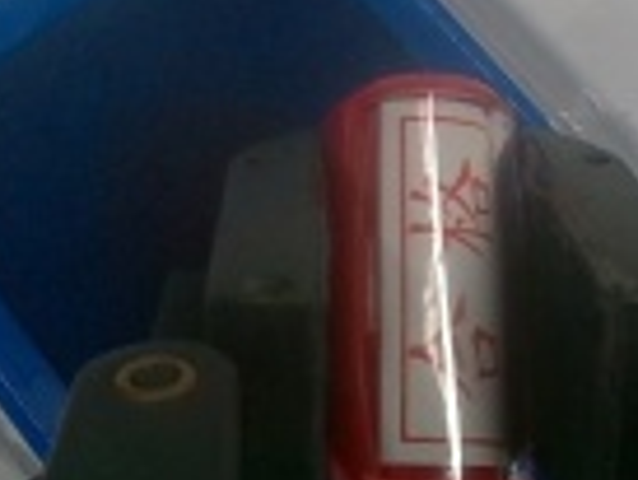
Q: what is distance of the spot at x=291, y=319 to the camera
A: 0.075 m
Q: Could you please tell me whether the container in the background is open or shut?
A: The container is open.
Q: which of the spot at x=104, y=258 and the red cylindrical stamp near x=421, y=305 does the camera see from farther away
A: The spot at x=104, y=258
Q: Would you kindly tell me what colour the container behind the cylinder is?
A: The container is blue.
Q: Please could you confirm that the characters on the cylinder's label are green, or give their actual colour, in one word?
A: Red
